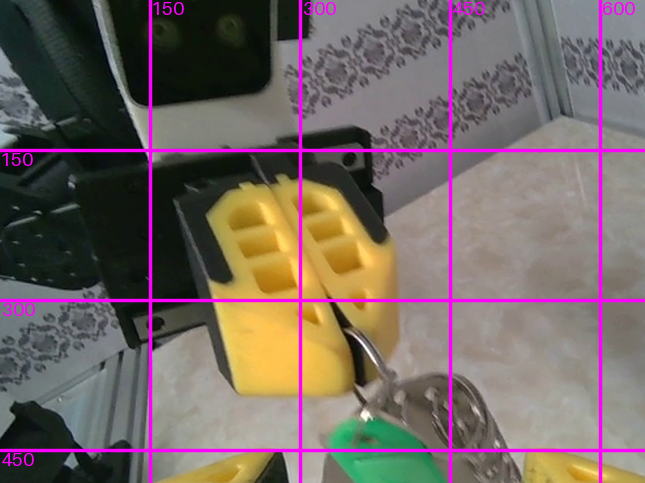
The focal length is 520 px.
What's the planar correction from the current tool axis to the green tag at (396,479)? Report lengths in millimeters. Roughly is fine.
2 to the left and 20 down
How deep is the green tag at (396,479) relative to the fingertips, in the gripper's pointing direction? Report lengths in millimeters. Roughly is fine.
17
